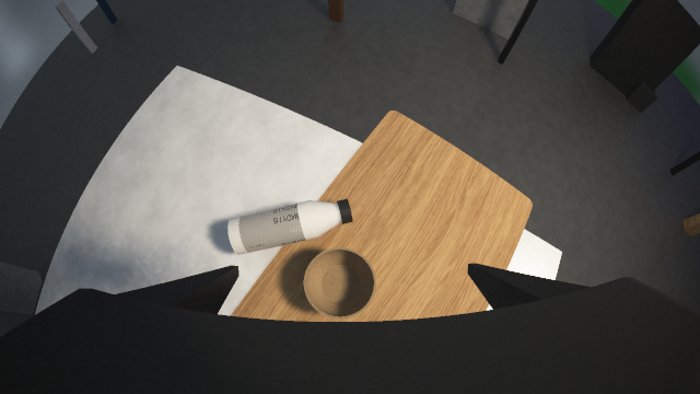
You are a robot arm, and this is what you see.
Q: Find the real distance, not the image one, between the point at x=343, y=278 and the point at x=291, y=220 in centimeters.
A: 9.8cm
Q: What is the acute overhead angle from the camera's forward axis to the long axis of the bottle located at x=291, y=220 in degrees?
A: 75 deg
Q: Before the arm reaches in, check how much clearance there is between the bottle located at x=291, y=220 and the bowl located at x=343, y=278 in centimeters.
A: 2.3cm
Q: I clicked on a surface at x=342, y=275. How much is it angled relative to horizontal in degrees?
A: 0 deg
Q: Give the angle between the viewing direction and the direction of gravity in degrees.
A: 20 deg
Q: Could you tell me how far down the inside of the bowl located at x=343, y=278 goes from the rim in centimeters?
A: 3.4cm
